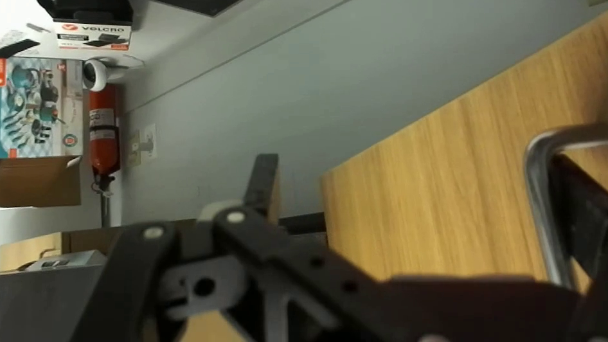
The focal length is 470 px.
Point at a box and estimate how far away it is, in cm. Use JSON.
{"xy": [33, 92], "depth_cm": 133.7}
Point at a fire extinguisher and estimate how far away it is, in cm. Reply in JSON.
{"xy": [105, 135], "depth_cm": 161.4}
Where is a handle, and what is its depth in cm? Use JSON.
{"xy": [547, 148], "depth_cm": 15.7}
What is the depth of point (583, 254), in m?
0.13
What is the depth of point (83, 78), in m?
1.44
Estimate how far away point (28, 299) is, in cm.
49.4
